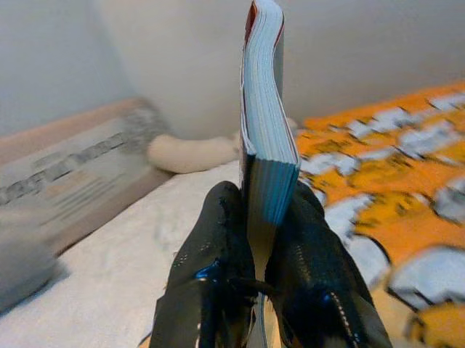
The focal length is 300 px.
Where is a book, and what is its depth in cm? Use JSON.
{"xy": [270, 162], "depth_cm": 6.3}
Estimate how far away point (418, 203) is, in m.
0.482
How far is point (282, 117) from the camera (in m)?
0.075
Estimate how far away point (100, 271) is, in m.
0.795
